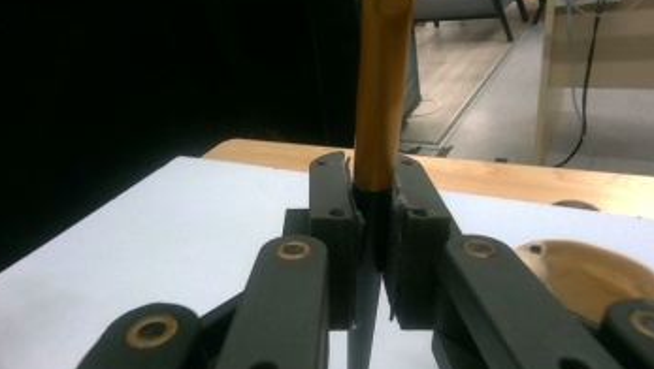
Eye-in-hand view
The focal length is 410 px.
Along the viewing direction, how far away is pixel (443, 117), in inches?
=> 85.3
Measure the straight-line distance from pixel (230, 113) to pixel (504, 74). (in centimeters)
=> 174.7
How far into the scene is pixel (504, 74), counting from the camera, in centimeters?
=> 248.7
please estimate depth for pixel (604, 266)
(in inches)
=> 9.0
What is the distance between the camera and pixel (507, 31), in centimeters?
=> 313.1
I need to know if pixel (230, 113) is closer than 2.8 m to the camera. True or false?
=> true
